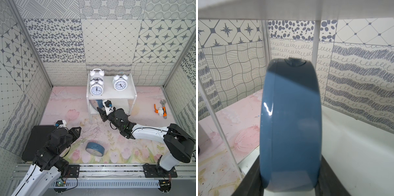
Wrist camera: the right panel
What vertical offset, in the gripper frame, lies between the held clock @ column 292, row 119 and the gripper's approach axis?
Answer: Move 4.7 centimeters up.
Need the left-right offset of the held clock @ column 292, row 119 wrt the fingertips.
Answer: 0.2 centimeters to the right, roughly.
